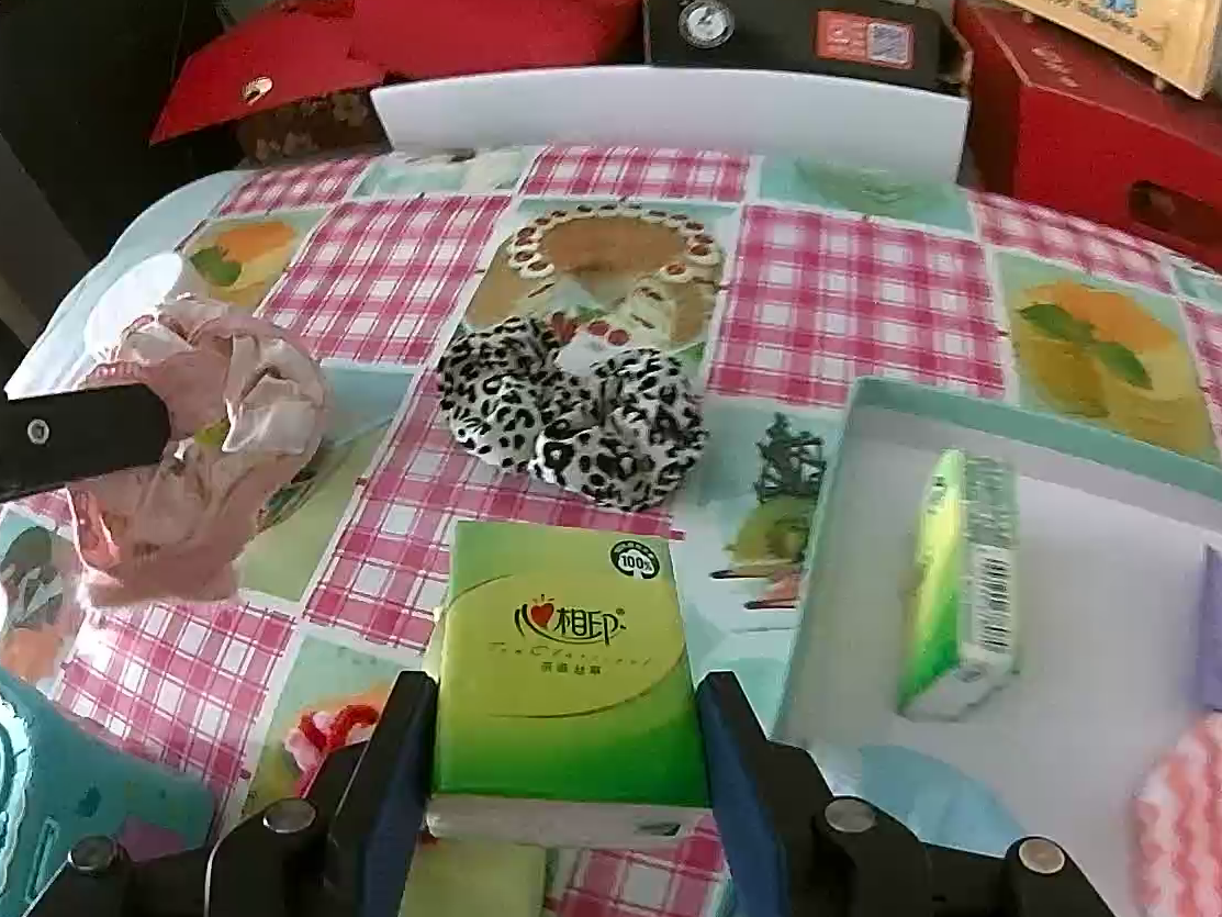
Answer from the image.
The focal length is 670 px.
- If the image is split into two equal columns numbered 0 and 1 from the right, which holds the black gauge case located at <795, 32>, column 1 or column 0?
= column 0
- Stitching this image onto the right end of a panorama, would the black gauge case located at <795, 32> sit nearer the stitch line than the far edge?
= no
